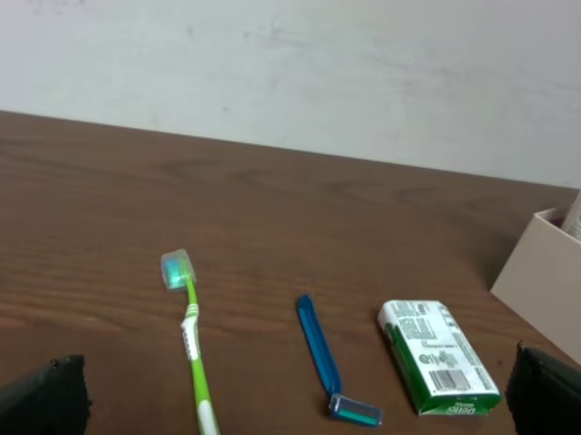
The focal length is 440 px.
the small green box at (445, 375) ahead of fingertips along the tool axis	146 mm
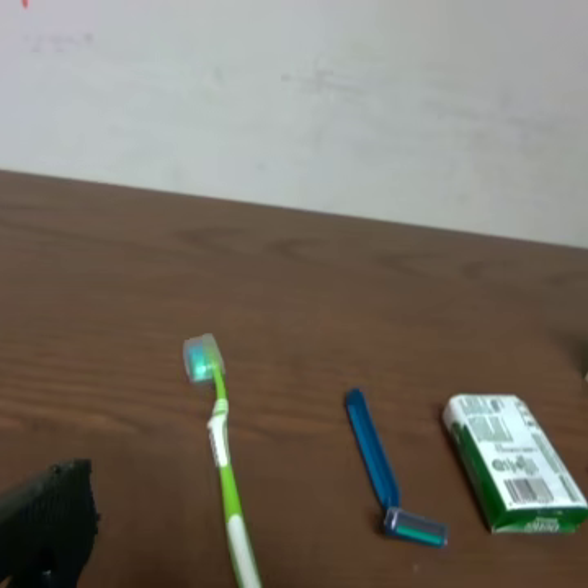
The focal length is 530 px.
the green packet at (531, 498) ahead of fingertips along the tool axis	138 mm
